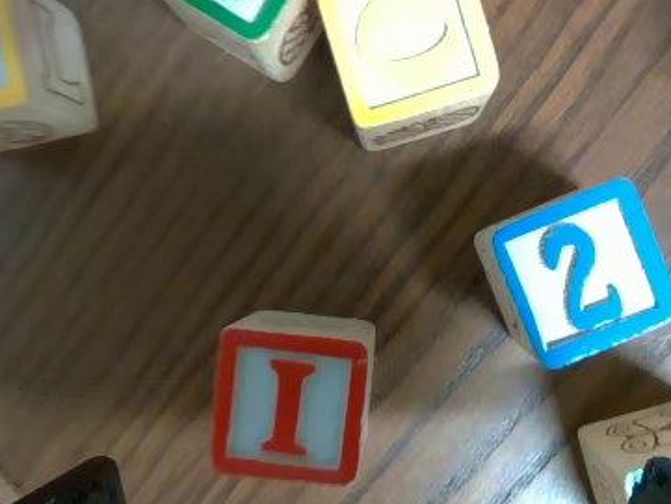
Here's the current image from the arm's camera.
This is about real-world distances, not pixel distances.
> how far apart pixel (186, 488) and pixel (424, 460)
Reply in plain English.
6.1cm or so.
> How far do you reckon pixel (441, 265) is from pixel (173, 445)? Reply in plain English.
Looks like 8.1cm.
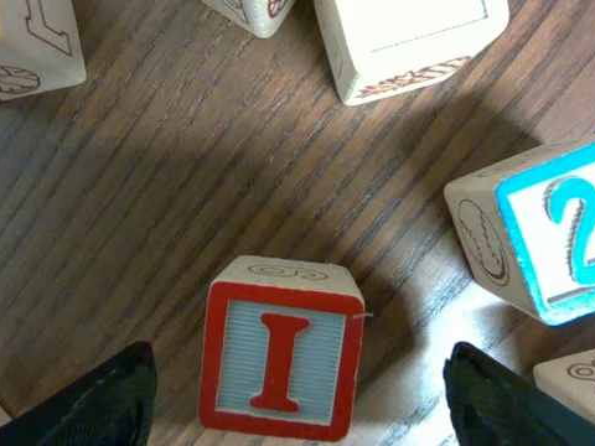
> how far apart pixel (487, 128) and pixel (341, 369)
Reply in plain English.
7.1cm or so.
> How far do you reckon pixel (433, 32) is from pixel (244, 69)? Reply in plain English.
Looks like 4.9cm.
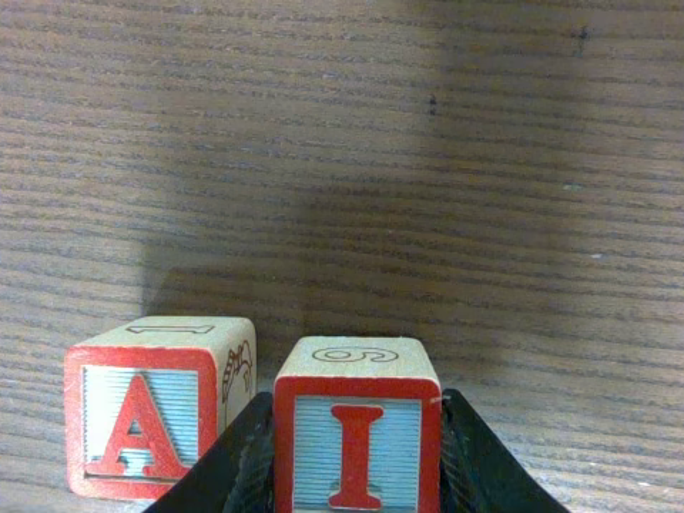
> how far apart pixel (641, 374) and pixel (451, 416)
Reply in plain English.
6.3cm or so.
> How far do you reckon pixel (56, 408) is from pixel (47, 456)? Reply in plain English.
Looks like 1.4cm.
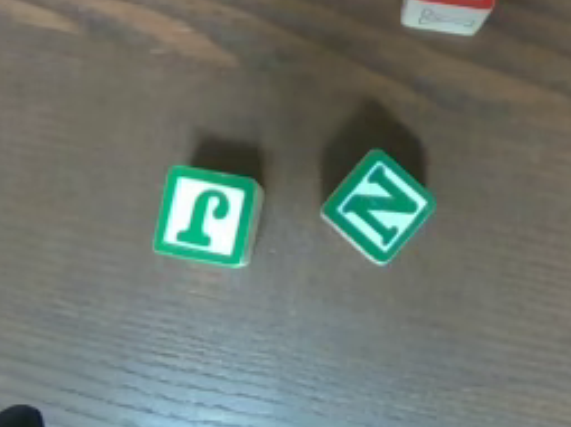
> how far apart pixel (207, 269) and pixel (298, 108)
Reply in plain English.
7.0cm or so.
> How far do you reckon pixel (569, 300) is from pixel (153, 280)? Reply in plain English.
Looks like 15.7cm.
